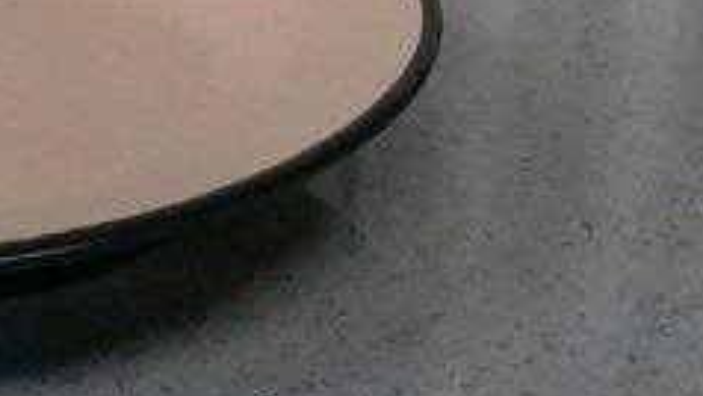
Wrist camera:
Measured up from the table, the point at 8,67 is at 19 millimeters.
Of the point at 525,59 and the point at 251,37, the point at 251,37 is higher.
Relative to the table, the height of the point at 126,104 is 17 millimeters.
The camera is 154 millimeters above the table.
